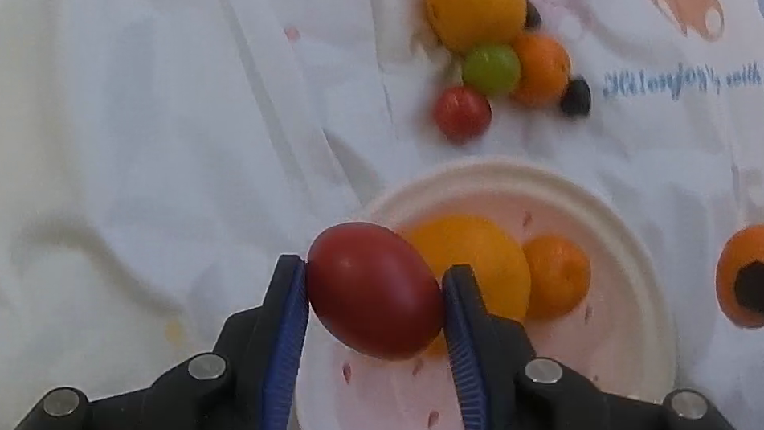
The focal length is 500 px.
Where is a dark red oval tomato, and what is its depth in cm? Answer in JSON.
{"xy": [372, 289], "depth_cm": 10.7}
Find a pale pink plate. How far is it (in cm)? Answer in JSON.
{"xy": [381, 427], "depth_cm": 19.9}
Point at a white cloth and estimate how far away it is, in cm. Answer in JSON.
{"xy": [202, 64], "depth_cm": 23.5}
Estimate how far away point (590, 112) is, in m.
0.29
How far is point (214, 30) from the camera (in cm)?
24.3
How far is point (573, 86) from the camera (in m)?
0.28
